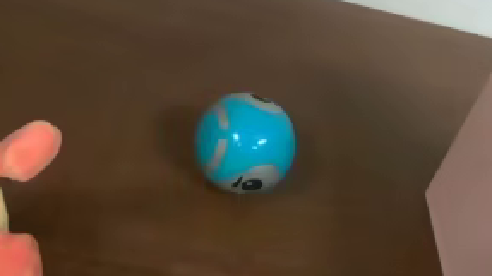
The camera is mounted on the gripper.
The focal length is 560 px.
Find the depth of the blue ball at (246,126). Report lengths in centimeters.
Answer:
31.3 cm, roughly.
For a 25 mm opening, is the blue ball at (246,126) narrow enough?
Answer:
No
